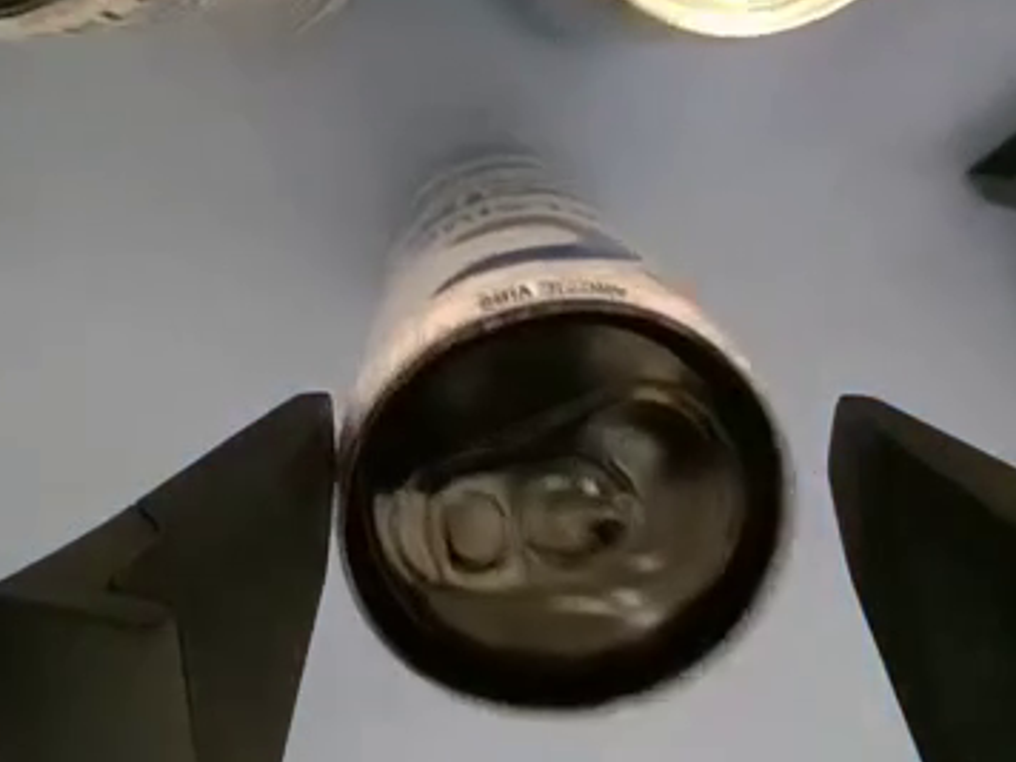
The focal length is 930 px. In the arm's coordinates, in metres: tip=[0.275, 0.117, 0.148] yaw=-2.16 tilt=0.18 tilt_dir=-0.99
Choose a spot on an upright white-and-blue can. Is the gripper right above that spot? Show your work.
Upright white-and-blue can: pixel (569, 512)
Spot straight below the gripper: (594, 438)
Offset right in the picture ~ -0.003 m
Offset up in the picture ~ -0.008 m
Picture right, in the arm's axes = (cos(yaw), sin(yaw)) = (cos(-2.16), sin(-2.16)) = (-0.556, -0.831)
Picture up, in the arm's axes = (-sin(yaw), cos(yaw)) = (0.831, -0.556)
Move = offset right * picture right + offset up * picture up = -0.003 * (-0.556, -0.831) + (-0.008) * (0.831, -0.556) = (-0.005, 0.007) m
Goal = tip + move = (0.275, 0.117) + (-0.005, 0.007) = (0.270, 0.124) m
Distance to move = sqrt((-0.005)**2 + 0.007**2) = 0.009 m
Lined up (within 0.02 m)? 0.009 < 0.02, so yes
